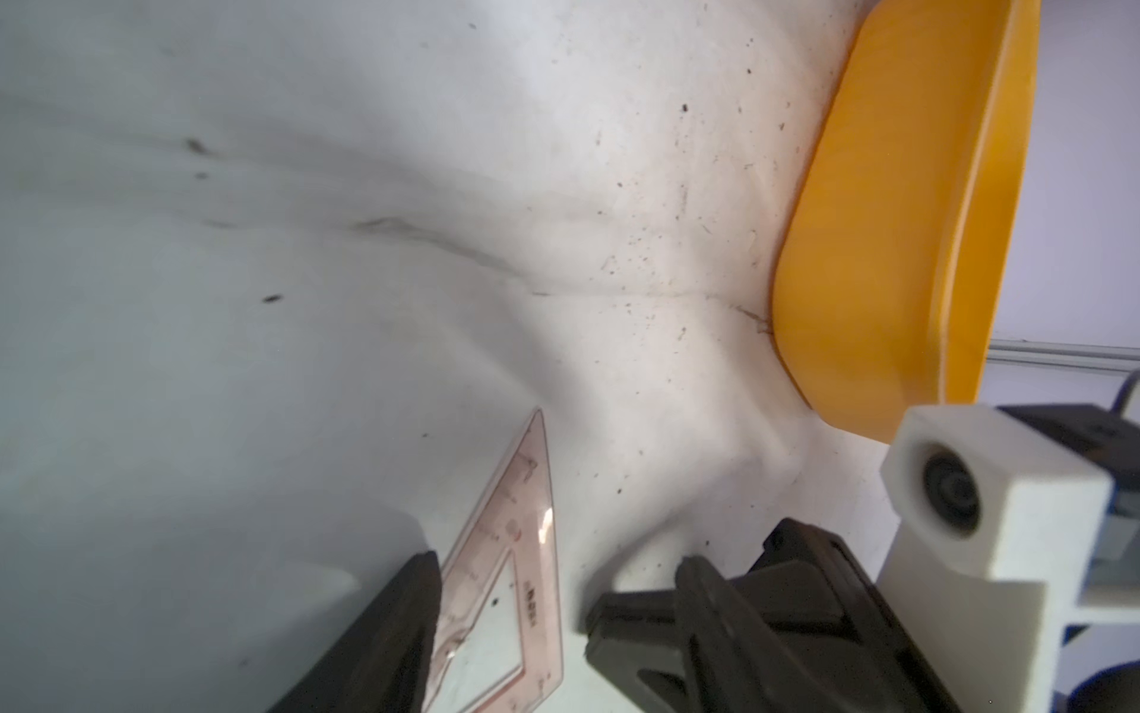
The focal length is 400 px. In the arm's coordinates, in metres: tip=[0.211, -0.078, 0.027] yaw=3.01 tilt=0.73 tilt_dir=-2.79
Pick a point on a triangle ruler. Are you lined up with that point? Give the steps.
Triangle ruler: pixel (505, 592)
Spot straight below the gripper: (524, 544)
Gap right in the picture ≈ -0.007 m
Gap up in the picture ≈ -0.011 m
Picture right, in the arm's axes = (cos(yaw), sin(yaw)) = (cos(3.01), sin(3.01)) = (-0.991, 0.131)
Picture up, in the arm's axes = (-sin(yaw), cos(yaw)) = (-0.131, -0.991)
Move = gap right × picture right + gap up × picture up = -0.007 × (-0.991, 0.131) + (-0.011) × (-0.131, -0.991) = (0.008, 0.010) m
New position = tip + move = (0.211, -0.078) + (0.008, 0.010) = (0.219, -0.068) m
Length of the move = √(0.008² + 0.010²) = 0.013 m
Lined up (within 0.02 m)? 0.013 < 0.02, so yes
